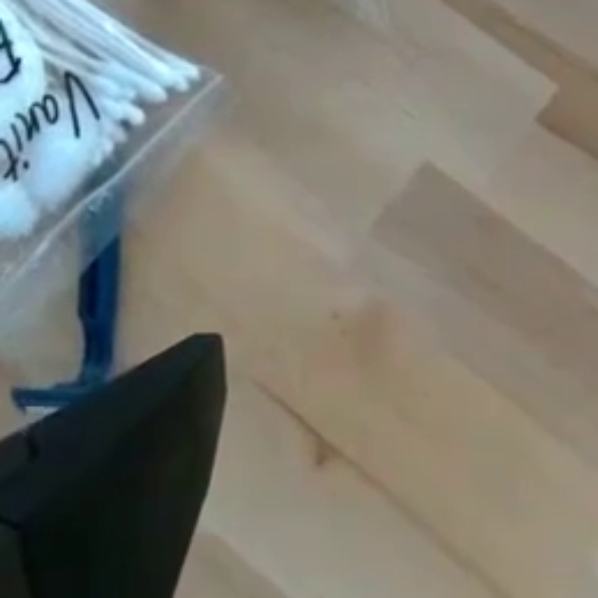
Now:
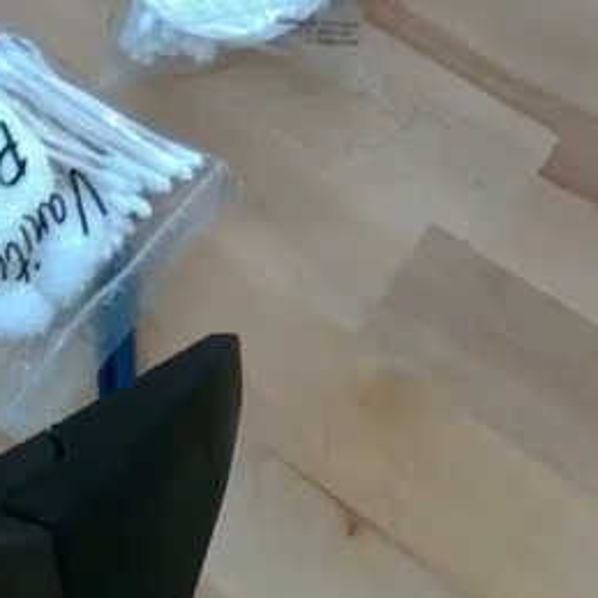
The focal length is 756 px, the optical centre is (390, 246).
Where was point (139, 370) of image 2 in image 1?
[119, 284]
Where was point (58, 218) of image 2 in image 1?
[50, 118]
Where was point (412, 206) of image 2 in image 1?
[407, 142]
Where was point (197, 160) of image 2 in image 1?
[194, 72]
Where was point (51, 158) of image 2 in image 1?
[46, 59]
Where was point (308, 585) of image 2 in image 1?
[272, 510]
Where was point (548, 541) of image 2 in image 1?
[515, 483]
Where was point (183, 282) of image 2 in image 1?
[171, 200]
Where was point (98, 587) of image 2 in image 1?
on the gripper
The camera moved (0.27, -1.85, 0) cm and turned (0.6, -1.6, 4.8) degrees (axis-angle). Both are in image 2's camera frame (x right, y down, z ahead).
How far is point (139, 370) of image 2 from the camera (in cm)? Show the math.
Same point in image 1: (119, 284)
Lens distortion: small
Without the rotation = (119, 284) rotated by (-0.6, 1.6, -4.8) degrees = (147, 313)
Shift in y = 313 - 370 = -57 px
Pixels from centre = 313 - 246 = 67 px
Depth = (focal length * move down - pixels from centre * move ahead) / shift = (756 * (-1.85) - 67 * 0) / (-57) = (-1398.6 - 0) / (-57) = -1398.6 / (-57) = 24.5 cm
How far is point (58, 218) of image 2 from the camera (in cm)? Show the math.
Same point in image 1: (50, 118)
Lens distortion: small
Without the rotation = (50, 118) rotated by (-0.6, 1.6, -4.8) degrees = (67, 155)
Shift in y = 155 - 218 = -63 px
Pixels from centre = 155 - 246 = -91 px
Depth = (focal length * move down - pixels from centre * move ahead) / shift = (756 * (-1.85) - (-91) * 0) / (-63) = (-1398.6 - 0) / (-63) = -1398.6 / (-63) = 22.2 cm
